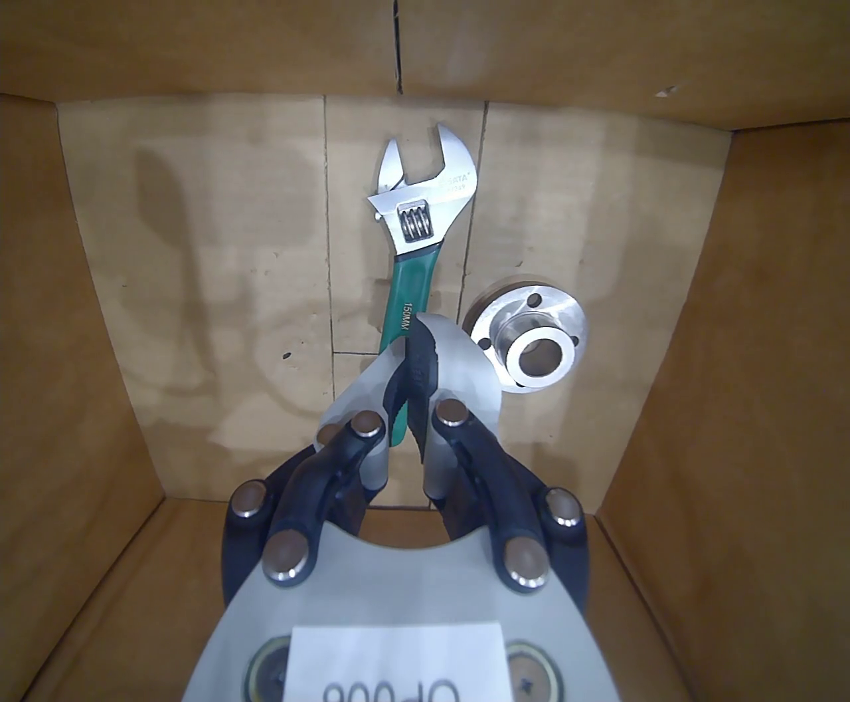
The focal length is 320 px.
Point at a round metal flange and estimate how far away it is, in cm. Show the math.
Pixel: (529, 330)
Edge pixels: (502, 287), (561, 378)
Span in pixels = sqrt((561 - 502)^2 + (378 - 287)^2) = 108 px
Real span: about 5.1 cm
Distance from the camera = focal length * real span / span in pixels = 320 * 5.1 / 108 = 15.1 cm
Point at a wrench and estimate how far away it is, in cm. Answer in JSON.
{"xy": [417, 213], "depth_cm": 13.5}
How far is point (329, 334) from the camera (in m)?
0.16
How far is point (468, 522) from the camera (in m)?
0.07
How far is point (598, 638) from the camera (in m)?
0.15
